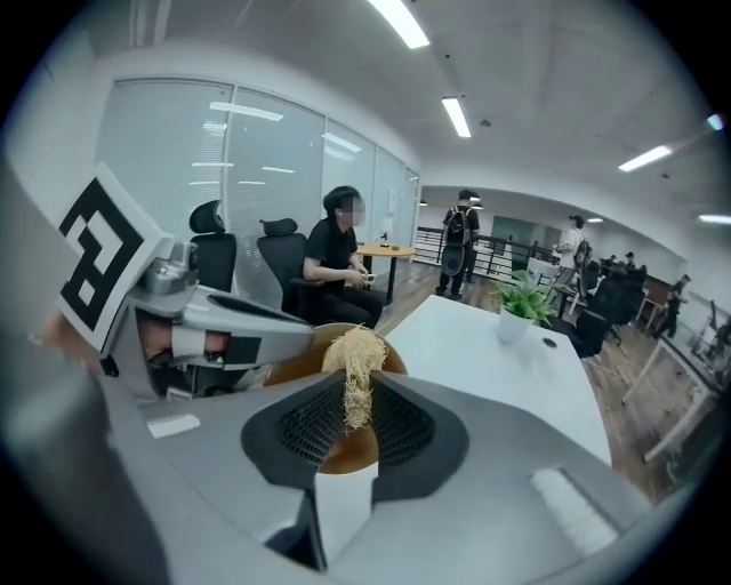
**Looking at this photo, what's the depth of pixel 337,230?**
101.2 centimeters

**For pixel 296,327 and pixel 336,425, whose distance to the camera is larger?**
Pixel 296,327

**Camera distance of pixel 369,405?**
10.0 centimeters

**How far is pixel 463,339 from where the picture was taken?**
44.2 centimeters

**What is the distance between the camera and pixel 390,287?**
230.9 centimeters

**Need depth of pixel 482,296 from the camera.**
258.9 centimeters

**Straight-line distance, pixel 336,425 to pixel 463,339?**
46.7 centimeters

